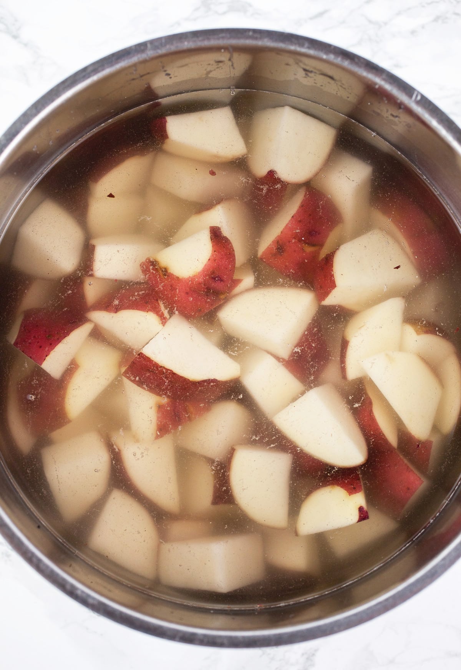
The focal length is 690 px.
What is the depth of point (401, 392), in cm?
33.1
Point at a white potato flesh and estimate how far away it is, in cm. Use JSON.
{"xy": [213, 563], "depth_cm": 33.2}
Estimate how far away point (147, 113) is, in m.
0.344
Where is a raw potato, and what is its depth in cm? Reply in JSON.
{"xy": [182, 364], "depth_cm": 31.4}
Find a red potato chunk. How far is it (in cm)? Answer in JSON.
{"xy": [299, 234], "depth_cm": 32.7}
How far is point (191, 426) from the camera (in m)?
0.327
